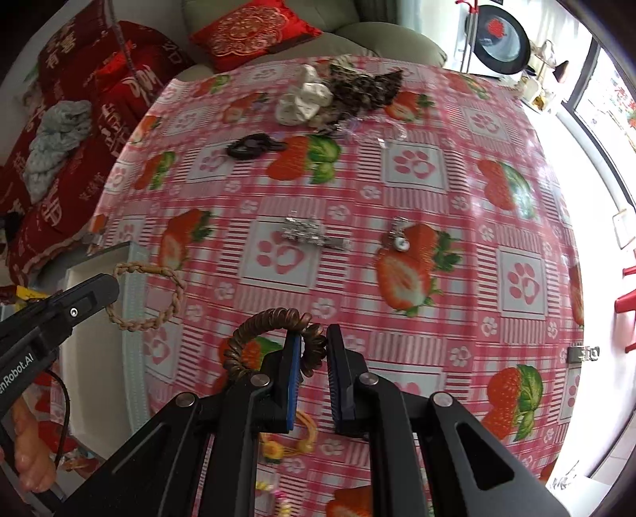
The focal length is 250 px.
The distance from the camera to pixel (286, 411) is 0.069 metres.
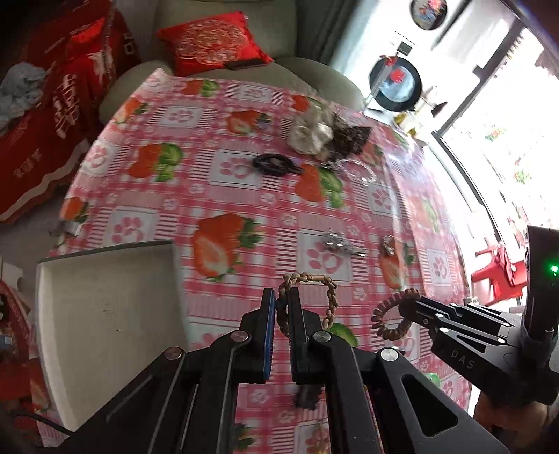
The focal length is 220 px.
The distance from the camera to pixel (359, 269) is 0.278 metres.
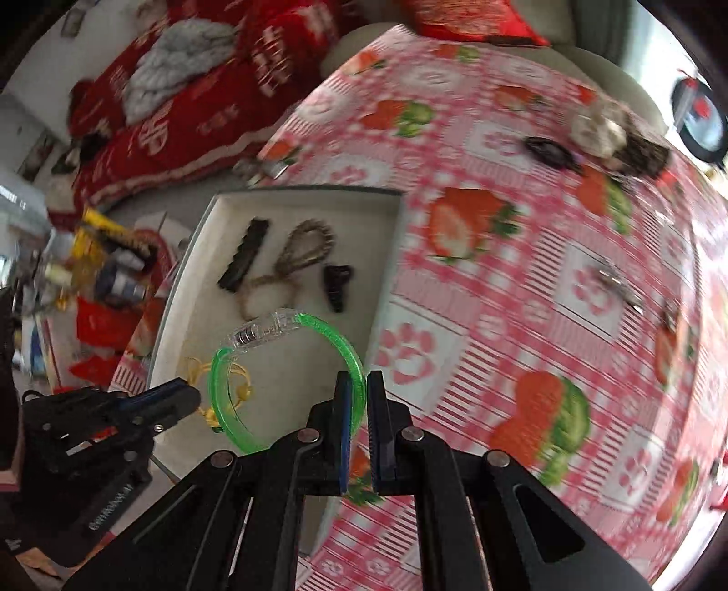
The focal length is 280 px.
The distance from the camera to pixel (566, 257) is 0.187 metres.
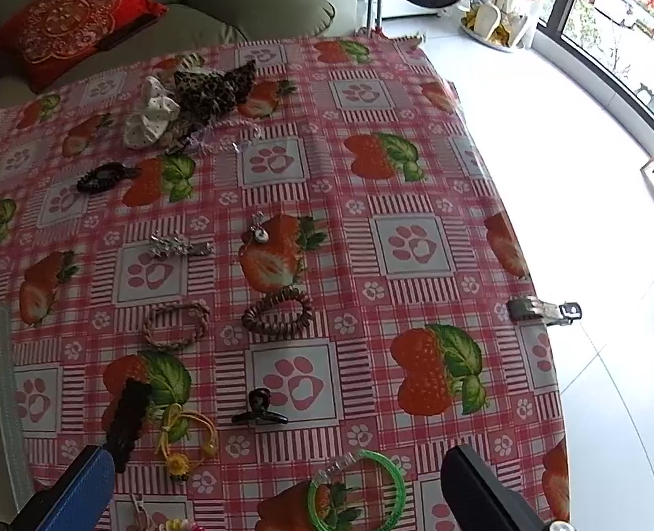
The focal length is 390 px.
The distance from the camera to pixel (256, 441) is 0.274 metres.
